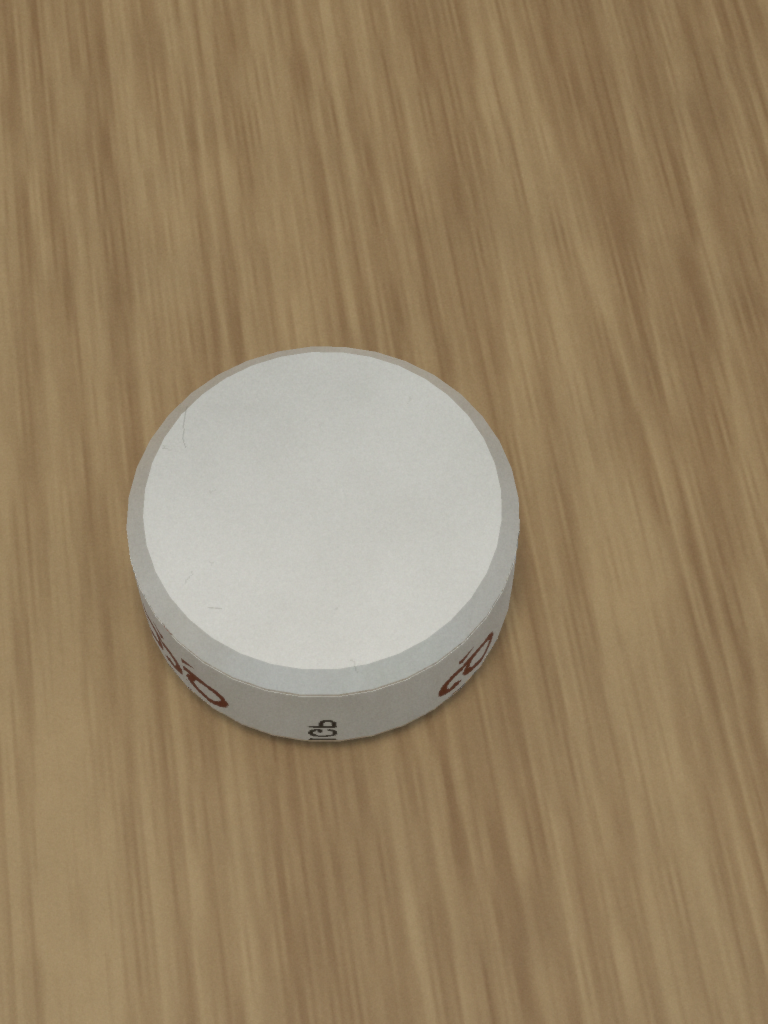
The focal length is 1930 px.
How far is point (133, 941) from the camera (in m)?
0.406
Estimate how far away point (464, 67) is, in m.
0.514
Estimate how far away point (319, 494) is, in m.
0.415
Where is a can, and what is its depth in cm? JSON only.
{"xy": [324, 542], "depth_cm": 41.0}
